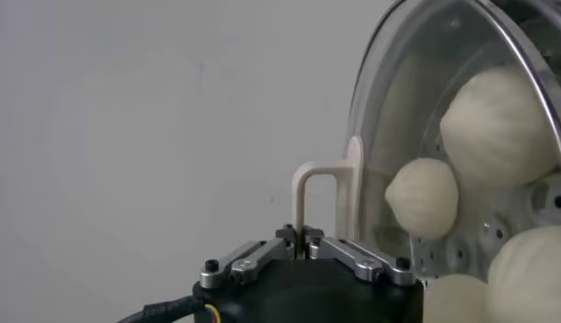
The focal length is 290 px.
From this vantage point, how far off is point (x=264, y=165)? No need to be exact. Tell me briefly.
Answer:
Point (x=264, y=165) sits about 52 centimetres away.
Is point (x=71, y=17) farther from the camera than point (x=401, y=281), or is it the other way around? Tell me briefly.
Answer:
Point (x=71, y=17) sits farther back.
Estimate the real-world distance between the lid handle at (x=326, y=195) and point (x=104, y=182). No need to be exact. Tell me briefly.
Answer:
About 42 centimetres apart.
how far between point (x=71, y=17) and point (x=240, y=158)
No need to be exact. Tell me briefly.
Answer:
approx 38 centimetres
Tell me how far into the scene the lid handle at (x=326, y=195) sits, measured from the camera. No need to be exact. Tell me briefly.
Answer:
It's roughly 53 centimetres from the lens.
